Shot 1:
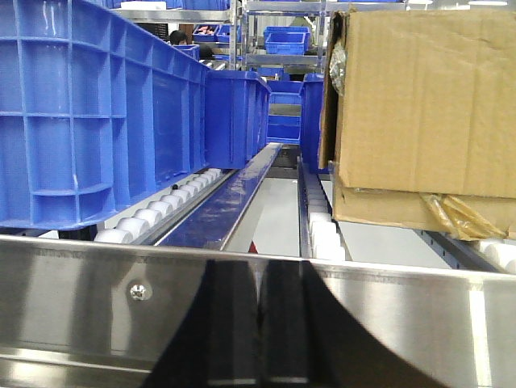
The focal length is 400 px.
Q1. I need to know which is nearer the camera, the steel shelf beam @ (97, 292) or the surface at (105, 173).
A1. The steel shelf beam @ (97, 292).

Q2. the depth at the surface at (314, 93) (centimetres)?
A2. 67.6cm.

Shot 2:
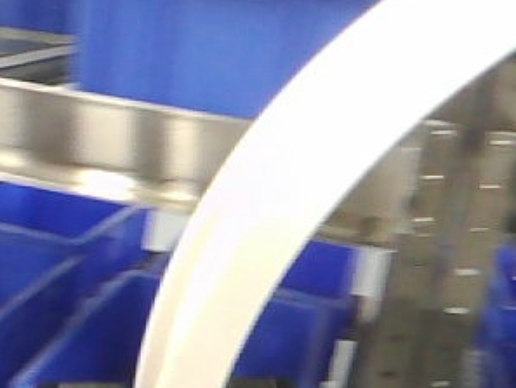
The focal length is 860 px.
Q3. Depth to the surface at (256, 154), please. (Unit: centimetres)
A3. 9.4cm.

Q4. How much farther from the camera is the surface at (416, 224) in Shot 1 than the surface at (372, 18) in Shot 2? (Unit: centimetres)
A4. 27.0cm.

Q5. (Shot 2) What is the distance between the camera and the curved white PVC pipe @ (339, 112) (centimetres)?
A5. 8.9cm.

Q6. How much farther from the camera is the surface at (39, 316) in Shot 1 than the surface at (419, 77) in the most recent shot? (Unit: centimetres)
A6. 12.6cm.

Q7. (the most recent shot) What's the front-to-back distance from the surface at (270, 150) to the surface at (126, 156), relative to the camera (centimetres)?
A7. 78.1cm.

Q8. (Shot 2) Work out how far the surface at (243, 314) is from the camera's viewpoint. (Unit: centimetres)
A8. 8.9cm.

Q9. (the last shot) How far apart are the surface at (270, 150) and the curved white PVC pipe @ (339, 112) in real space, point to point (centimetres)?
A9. 0.8cm.

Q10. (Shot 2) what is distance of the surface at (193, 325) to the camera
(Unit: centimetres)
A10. 9.1cm.

